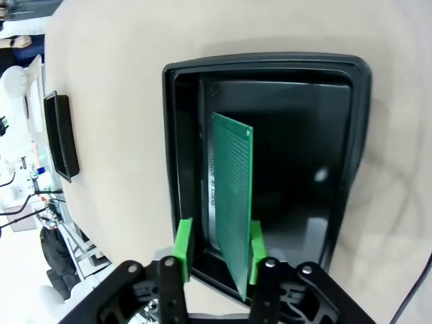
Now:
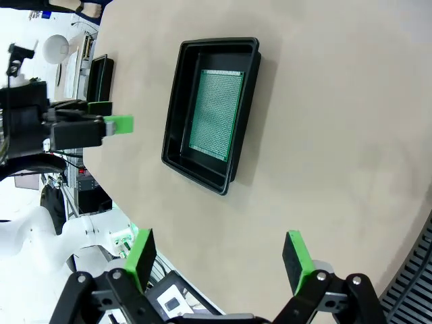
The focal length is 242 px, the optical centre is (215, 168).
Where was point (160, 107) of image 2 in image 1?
[149, 169]
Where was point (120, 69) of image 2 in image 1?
[79, 106]
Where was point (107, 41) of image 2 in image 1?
[56, 69]
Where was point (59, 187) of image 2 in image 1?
[55, 226]
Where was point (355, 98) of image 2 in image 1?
out of view
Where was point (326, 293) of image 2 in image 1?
on the gripper
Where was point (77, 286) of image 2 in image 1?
on the gripper
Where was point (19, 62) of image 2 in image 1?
out of view
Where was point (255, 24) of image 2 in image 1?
[316, 12]
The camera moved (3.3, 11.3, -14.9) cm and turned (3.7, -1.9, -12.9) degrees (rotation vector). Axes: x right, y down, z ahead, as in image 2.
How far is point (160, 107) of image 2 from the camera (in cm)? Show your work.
Match in image 1: (149, 169)
Lens distortion: small
Corrected for the turn = (149, 169) rotated by (-3.7, 1.9, 12.9) degrees = (157, 171)
Parallax in y = 171 - 107 = 64 px
Pixels from centre = 171 - 168 = 3 px
Depth = (focal length × move down - pixels from centre × move ahead) / parallax = (242 × 11.3 - 3 × (-14.9)) / 64 = (2734.6 - (-44.7)) / 64 = 2779.3 / 64 = 43.4 cm
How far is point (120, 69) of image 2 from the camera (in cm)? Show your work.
Match in image 1: (79, 106)
Lens distortion: too large to triangulate
Depth by eye ≈ 54.4 cm
